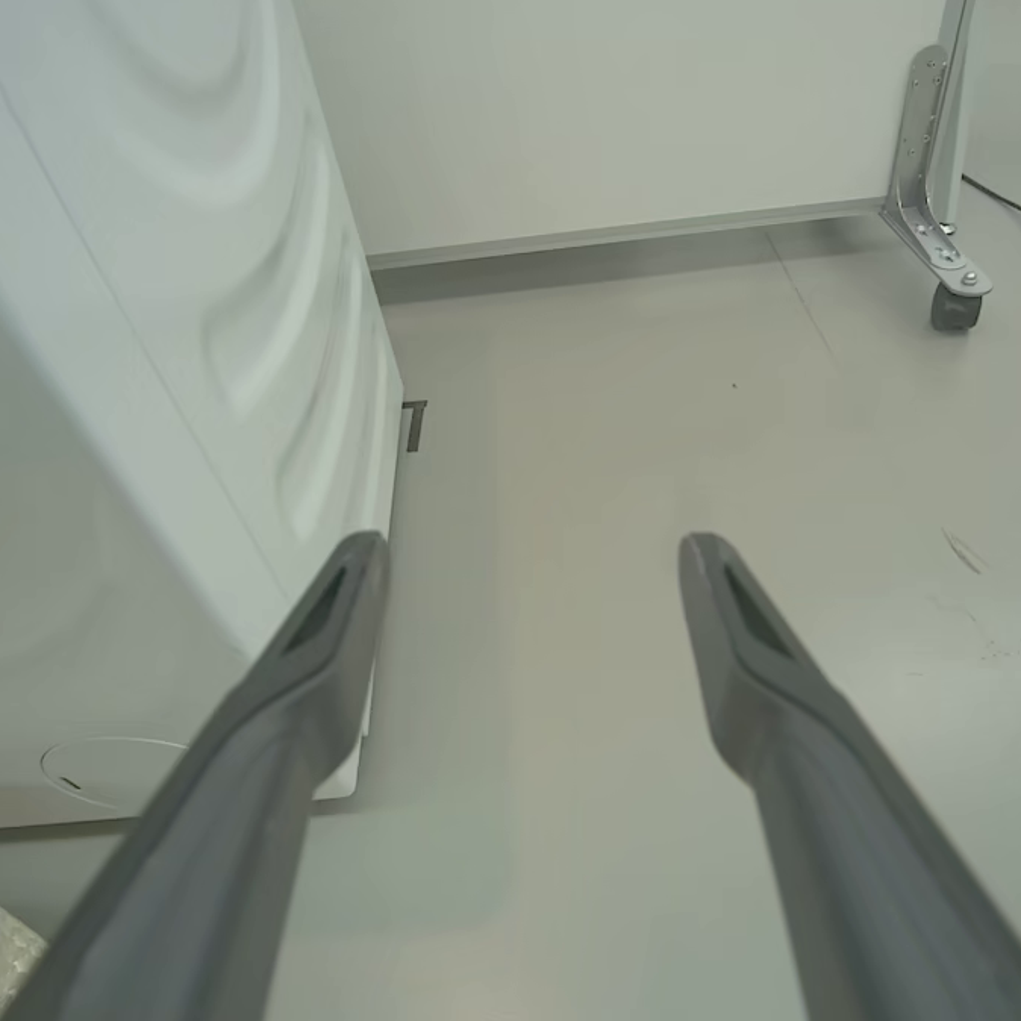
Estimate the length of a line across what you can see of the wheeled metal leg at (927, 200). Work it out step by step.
Physical size ≈ 24.4 cm
Edges: (907, 92), (951, 328)
Apparent size = √((951 − 907)² + (328 − 92)²) = 240 px
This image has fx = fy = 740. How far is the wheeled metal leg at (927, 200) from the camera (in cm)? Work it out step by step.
Depth = focal length × physical size ÷ apparent size = 740 × 24.4 ÷ 240 = 75.2 cm
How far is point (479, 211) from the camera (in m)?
0.80
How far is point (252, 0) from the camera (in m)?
0.41
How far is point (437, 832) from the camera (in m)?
0.45
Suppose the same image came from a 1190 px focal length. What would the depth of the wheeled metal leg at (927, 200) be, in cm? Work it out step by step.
Depth = focal length × physical size ÷ apparent size = 1190 × 24.4 ÷ 240 = 121.0 cm
